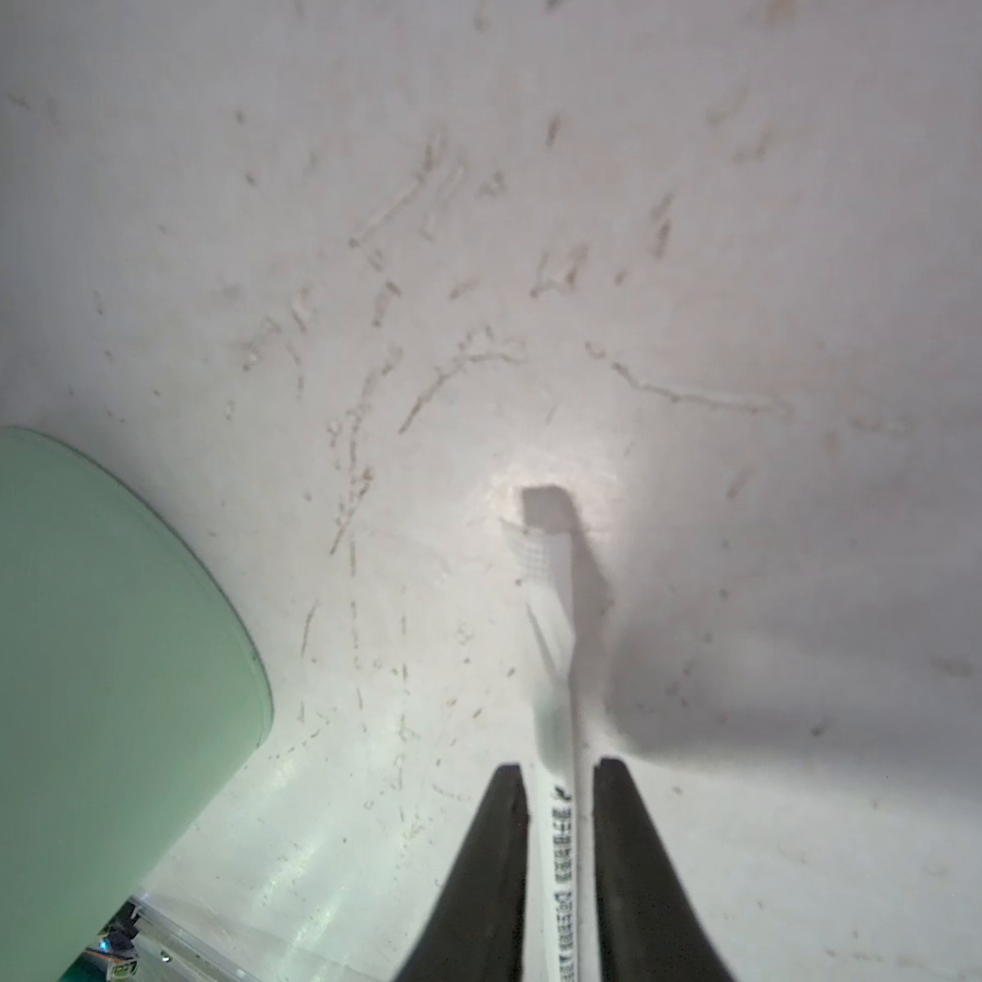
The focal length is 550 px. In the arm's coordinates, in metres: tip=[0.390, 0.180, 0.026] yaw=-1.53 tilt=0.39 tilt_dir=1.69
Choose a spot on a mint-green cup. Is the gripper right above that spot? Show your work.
Mint-green cup: at (26, 707)
Going straight down, the gripper lands at: (571, 762)
Error right in the picture ≈ -0.096 m
Error up in the picture ≈ 0.006 m
Picture right, in the arm's axes = (cos(yaw), sin(yaw)) = (cos(-1.53), sin(-1.53)) = (0.041, -0.999)
Picture up, in the arm's axes = (-sin(yaw), cos(yaw)) = (0.999, 0.041)
Move = error right × picture right + error up × picture up = -0.096 × (0.041, -0.999) + 0.006 × (0.999, 0.041) = (0.002, 0.096) m
Target = tip + move = (0.390, 0.180) + (0.002, 0.096) = (0.392, 0.276) m
Length of the move = √(0.002² + 0.096²) = 0.096 m
Lined up (within 0.02 m)? 0.096 ≥ 0.02, so no
